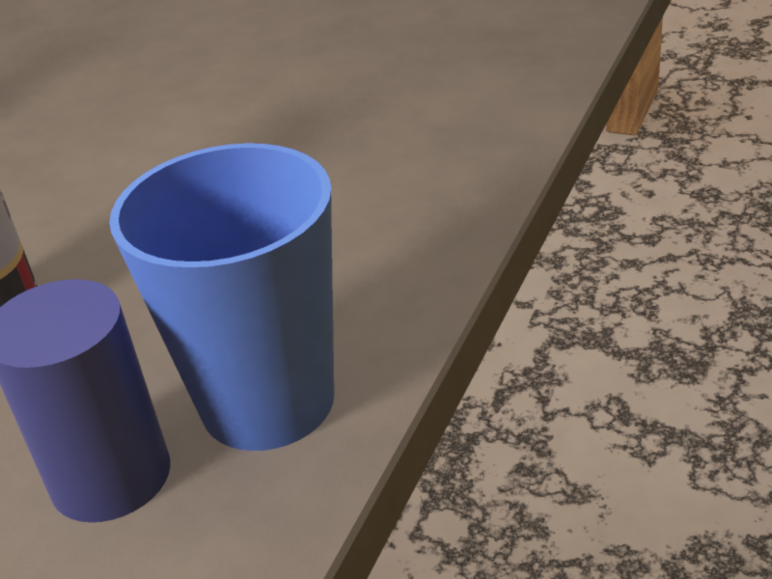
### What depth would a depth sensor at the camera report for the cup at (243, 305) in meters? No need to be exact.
0.34 m

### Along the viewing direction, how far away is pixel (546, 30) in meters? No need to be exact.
0.65 m

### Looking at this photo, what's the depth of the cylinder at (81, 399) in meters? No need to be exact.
0.34 m

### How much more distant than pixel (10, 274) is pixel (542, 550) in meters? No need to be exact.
0.72 m

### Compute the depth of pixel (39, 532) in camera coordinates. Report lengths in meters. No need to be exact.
0.37 m

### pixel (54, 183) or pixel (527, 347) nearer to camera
pixel (54, 183)

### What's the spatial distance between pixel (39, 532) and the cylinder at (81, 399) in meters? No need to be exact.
0.06 m

